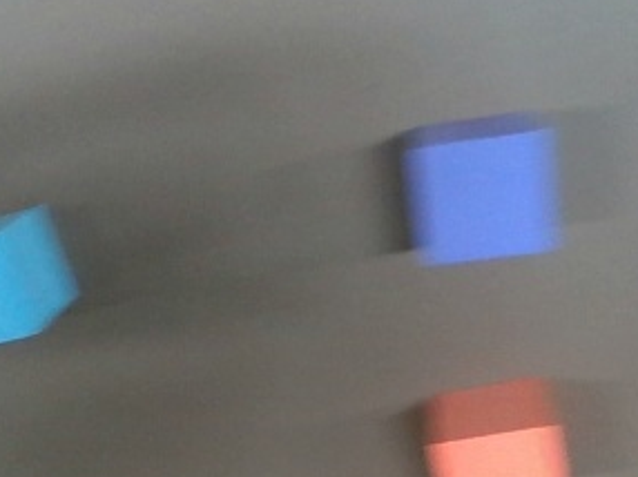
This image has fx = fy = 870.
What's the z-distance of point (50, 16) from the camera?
0.474 m
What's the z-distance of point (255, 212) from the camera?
0.498 m
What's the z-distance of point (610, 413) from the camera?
0.516 m
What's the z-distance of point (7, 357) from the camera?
0.542 m
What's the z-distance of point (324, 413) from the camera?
0.533 m
